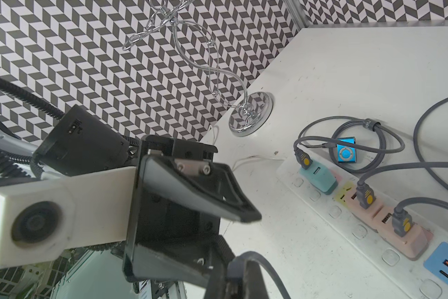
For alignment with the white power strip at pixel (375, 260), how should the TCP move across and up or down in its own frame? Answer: Right 7.3 in, then down 6.3 in.
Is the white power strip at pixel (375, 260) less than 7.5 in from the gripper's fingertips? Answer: Nope.
